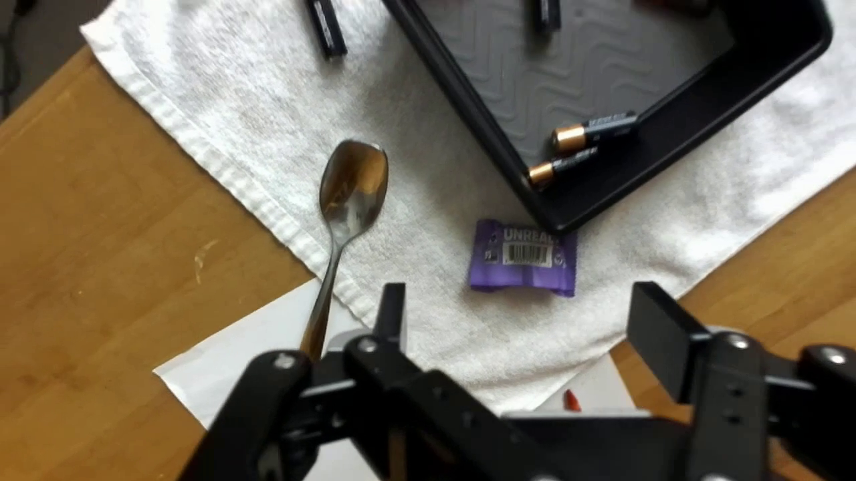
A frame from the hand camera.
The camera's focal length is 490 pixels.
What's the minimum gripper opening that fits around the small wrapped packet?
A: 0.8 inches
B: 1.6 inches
B: 1.6 inches
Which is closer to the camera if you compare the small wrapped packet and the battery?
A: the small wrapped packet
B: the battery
B: the battery
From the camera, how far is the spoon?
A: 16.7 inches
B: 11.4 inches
B: 11.4 inches
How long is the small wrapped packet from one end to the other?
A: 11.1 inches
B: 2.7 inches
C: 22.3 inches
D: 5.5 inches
B: 2.7 inches
